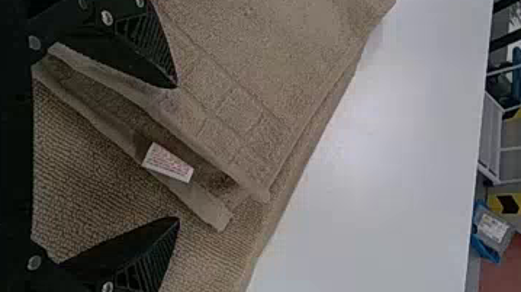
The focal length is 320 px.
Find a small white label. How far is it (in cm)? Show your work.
Location: (161, 163)
Opposite edges: (147, 153), (191, 175)
Size in the image = sqrt((191 - 147)^2 + (175 - 153)^2) = 49 px
True size ≈ 2.7 cm
Depth = focal length * true size / size in the image = 320 * 2.7 / 49 = 17.6 cm
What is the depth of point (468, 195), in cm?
38.0
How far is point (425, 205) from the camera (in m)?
0.335
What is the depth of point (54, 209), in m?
0.157
